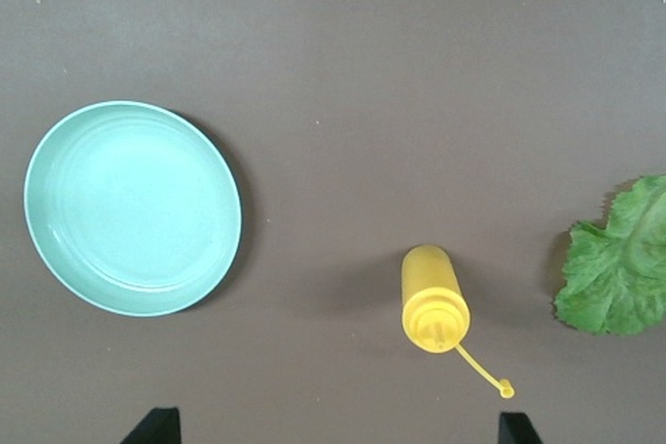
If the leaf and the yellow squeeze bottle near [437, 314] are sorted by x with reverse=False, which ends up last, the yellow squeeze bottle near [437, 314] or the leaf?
the leaf
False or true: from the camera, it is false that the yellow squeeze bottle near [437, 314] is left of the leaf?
false
